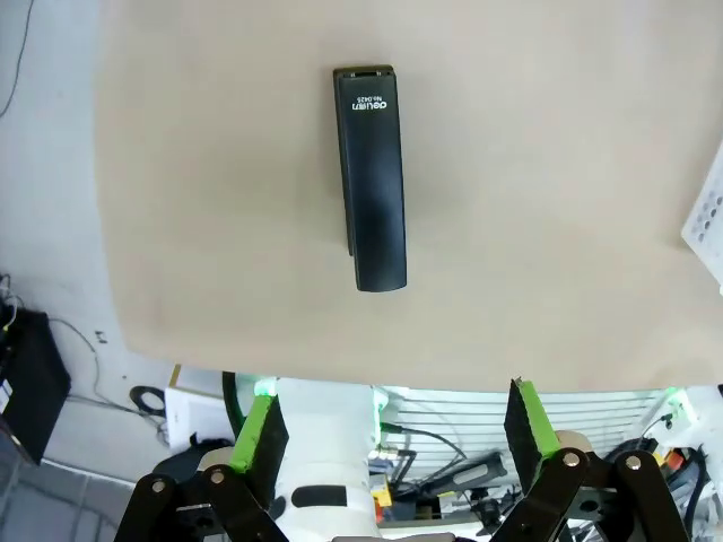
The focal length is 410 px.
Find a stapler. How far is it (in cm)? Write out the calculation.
Position in the image: (371, 175)
Edge pixels: (342, 181), (402, 176)
Span in the image = sqrt((402 - 342)^2 + (181 - 176)^2) = 60 px
Physical span ≈ 3.0 cm
Distance = focal length * physical span / span in the image = 410 * 3.0 / 60 = 20.5 cm
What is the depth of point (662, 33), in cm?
18.7
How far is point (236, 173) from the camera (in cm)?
23.9
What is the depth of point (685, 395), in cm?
65.1
